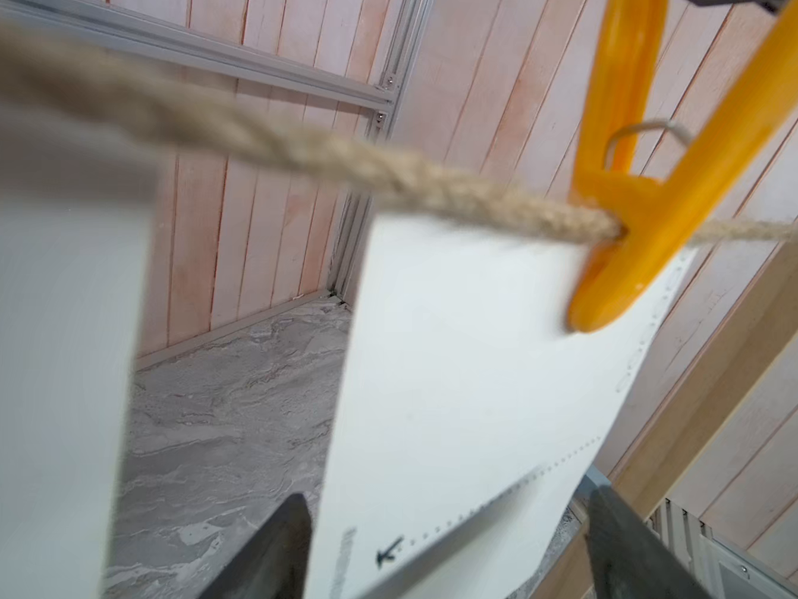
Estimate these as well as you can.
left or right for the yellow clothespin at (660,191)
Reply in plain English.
For alignment with the yellow clothespin at (660,191), the direction of travel is right.
